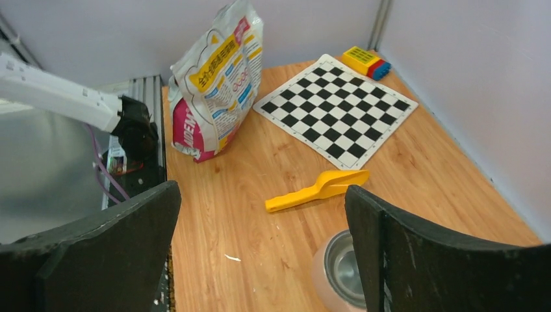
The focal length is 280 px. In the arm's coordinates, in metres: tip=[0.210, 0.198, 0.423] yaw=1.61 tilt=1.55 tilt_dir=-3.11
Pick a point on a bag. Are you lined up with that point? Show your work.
Bag: pixel (215, 80)
Going straight down, the gripper lands: below the picture
Error right in the picture ≈ -0.098 m
Error up in the picture ≈ 0.361 m
Picture right, in the arm's axes = (cos(yaw), sin(yaw)) = (cos(1.61), sin(1.61)) = (-0.039, 0.999)
Picture up, in the arm's axes = (-sin(yaw), cos(yaw)) = (-0.999, -0.039)
Move = error right × picture right + error up × picture up = -0.098 × (-0.039, 0.999) + 0.361 × (-0.999, -0.039) = (-0.357, -0.112) m
Target = tip + move = (0.210, 0.198) + (-0.357, -0.112) = (-0.147, 0.086) m
Distance to move = √((-0.357)² + (-0.112)²) = 0.374 m
Lined up (within 0.02 m)? 0.374 ≥ 0.02, so no
